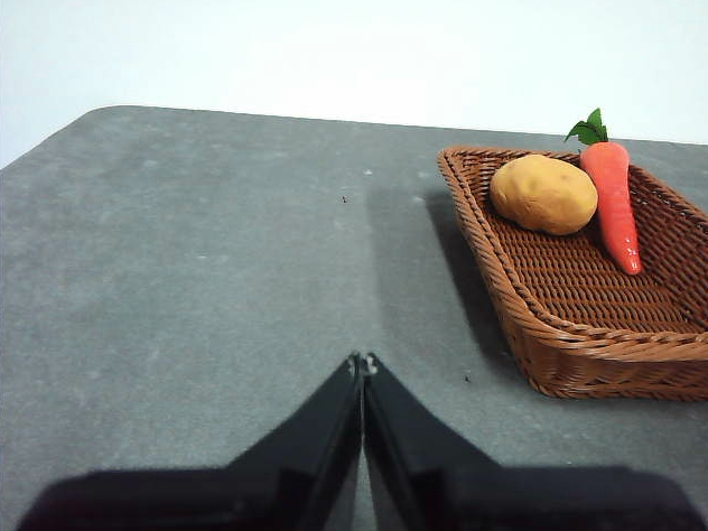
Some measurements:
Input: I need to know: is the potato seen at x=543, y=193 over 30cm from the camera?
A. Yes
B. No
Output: A
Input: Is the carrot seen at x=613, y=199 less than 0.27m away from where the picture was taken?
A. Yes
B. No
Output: B
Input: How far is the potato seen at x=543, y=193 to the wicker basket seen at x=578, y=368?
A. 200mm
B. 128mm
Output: A
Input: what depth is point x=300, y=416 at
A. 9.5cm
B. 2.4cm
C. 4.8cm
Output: A
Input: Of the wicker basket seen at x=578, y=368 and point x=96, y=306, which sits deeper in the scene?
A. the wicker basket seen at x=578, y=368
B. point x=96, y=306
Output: B
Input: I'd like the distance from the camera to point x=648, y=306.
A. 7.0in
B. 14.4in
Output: B
